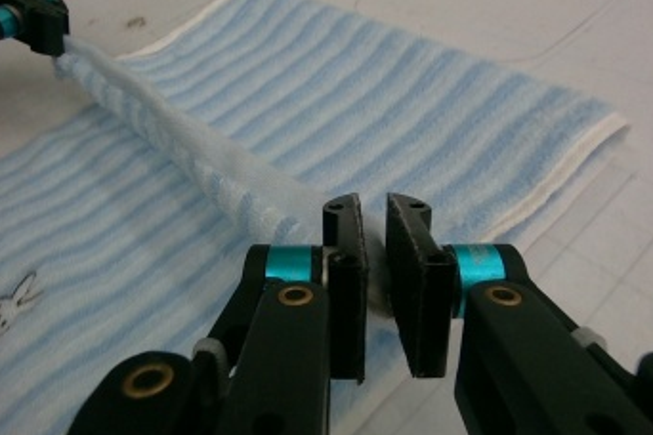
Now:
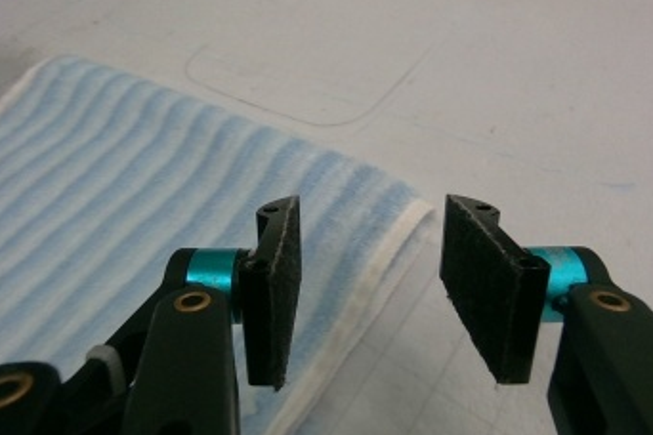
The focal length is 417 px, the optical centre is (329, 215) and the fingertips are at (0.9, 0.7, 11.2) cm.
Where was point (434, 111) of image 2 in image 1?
[616, 55]
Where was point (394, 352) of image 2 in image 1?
[579, 246]
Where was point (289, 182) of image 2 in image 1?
[481, 92]
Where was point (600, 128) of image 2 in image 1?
out of view
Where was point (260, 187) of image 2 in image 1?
[451, 95]
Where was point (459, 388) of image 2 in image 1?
[648, 282]
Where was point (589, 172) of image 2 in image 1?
out of view
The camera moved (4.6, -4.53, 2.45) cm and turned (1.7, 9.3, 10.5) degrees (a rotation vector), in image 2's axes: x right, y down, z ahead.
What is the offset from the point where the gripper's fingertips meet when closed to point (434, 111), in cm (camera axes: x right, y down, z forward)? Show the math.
In image 1: (616, 55)
Lens distortion: small
Corrected for the turn = (616, 55) rotated by (-1.7, -9.3, -10.5) degrees = (495, 43)
Parallax in y = 43 - 111 = -68 px
Pixels from centre = 43 - 215 = -172 px
Depth = (focal length * move down - pixels from centre * move ahead) / parallax = (417 * (-4.53) - (-172) * 2.45) / (-68) = (-1889.01 - (-421.4)) / (-68) = -1467.61 / (-68) = 21.6 cm
Right of the camera = (x - centre x) * depth / focal length = (434 - 329) * 21.6 / 417 = 5.4 cm
Down from the camera = (y - centre y) * depth / focal length = (111 - 215) * 21.6 / 417 = -5.4 cm
From the fingertips = (right, down, depth) - fingertips = (5.4, -5.4, 21.6) - (0.9, 0.7, 11.2) = (4.5, -6.1, 10.4) cm
If I closed now, would that point be between the fingertips? no
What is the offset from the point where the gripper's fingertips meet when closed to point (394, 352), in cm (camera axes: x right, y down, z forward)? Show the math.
In image 1: (579, 246)
Lens distortion: small
Corrected for the turn = (579, 246) rotated by (-1.7, -9.3, -10.5) degrees = (497, 219)
Parallax in y = 219 - 352 = -133 px
Pixels from centre = 219 - 215 = 4 px
Depth = (focal length * move down - pixels from centre * move ahead) / parallax = (417 * (-4.53) - 4 * 2.45) / (-133) = (-1889.01 - 9.8) / (-133) = -1898.81 / (-133) = 14.3 cm
Right of the camera = (x - centre x) * depth / focal length = (394 - 329) * 14.3 / 417 = 2.2 cm
Down from the camera = (y - centre y) * depth / focal length = (352 - 215) * 14.3 / 417 = 4.7 cm
From the fingertips = (right, down, depth) - fingertips = (2.2, 4.7, 14.3) - (0.9, 0.7, 11.2) = (1.3, 4.0, 3.1) cm
If I closed now, would that point be between the fingertips? no
